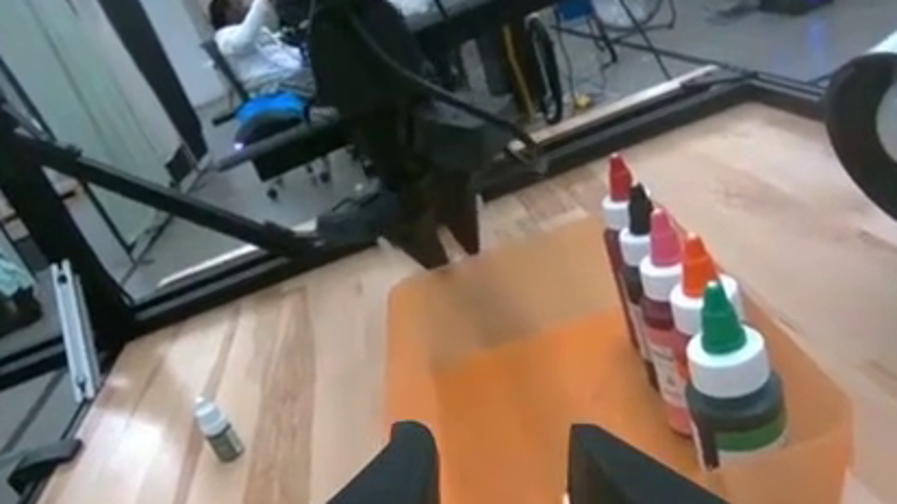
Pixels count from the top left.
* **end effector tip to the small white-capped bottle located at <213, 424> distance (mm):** 406
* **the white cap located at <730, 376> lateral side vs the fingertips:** right
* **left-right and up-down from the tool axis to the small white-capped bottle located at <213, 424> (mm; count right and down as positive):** -163, 174
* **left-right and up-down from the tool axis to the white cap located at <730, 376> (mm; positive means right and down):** 92, 47
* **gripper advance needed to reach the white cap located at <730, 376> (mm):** 129
